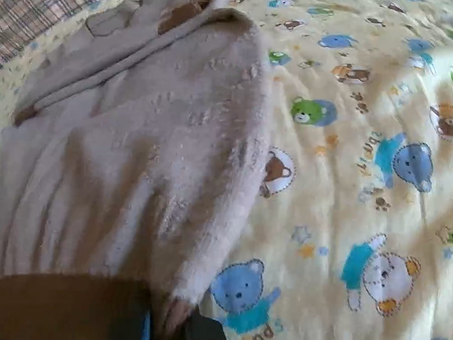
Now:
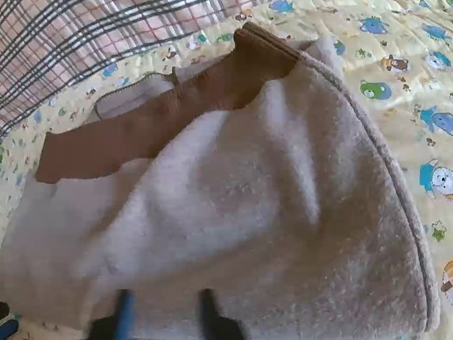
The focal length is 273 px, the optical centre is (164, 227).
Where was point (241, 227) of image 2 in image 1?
[169, 36]
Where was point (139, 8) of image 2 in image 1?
out of view
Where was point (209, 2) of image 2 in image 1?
out of view
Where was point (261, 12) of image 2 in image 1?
out of view
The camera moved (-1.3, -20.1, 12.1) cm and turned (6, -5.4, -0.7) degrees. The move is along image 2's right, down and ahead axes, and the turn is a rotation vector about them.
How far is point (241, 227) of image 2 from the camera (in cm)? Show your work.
Match in image 1: (169, 36)
Lens distortion: too large to triangulate
Depth by eye ~ 16.9 cm
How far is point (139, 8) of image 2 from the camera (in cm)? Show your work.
Match in image 1: out of view, so can't triangulate
Depth by eye ~ 33.4 cm
